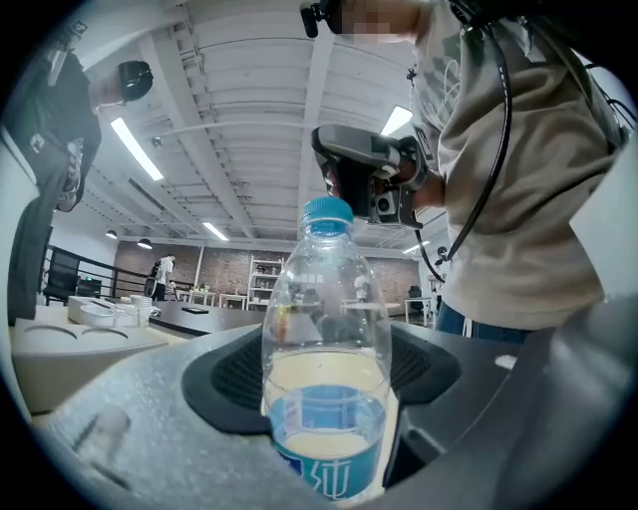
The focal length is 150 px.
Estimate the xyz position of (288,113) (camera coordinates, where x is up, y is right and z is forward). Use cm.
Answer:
(178.5, -41.4, 151.5)

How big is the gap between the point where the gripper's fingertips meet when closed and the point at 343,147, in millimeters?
165

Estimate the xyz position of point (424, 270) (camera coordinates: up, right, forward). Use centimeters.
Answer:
(-77.5, 402.6, 514.4)

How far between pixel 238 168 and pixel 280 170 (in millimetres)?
804

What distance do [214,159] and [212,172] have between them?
0.23 metres

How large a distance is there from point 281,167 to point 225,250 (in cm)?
379.5

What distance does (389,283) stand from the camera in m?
5.23

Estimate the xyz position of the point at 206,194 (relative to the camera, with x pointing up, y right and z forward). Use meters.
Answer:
(1.344, -2.726, 2.976)

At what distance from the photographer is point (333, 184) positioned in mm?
191

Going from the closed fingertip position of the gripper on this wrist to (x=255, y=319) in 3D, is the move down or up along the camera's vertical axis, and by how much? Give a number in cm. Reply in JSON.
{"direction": "down", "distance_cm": 38.8}

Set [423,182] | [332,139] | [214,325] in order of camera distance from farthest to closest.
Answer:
[214,325] → [423,182] → [332,139]

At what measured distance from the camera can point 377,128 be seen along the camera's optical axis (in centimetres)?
169.6

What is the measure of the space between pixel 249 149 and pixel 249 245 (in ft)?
11.50

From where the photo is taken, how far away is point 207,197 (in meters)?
3.10

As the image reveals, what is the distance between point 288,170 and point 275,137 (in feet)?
2.31

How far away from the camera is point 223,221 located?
406.6 centimetres

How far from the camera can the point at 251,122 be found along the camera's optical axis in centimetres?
126.8

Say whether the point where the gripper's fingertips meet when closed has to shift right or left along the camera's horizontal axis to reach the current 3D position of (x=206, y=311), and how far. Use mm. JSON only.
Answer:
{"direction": "left", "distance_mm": 786}

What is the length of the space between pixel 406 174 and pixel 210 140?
2.91m

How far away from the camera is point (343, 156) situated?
0.512ft

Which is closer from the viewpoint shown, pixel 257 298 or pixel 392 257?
pixel 257 298

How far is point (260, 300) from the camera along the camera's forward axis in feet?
14.42

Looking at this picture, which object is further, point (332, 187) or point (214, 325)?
point (214, 325)

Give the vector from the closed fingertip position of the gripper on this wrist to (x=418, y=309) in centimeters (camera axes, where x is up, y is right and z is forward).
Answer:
(-220.6, 373.3, 484.5)

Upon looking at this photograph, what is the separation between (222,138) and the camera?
5.734 ft

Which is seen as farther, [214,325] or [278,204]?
[278,204]

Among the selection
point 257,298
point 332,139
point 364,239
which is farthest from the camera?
point 364,239
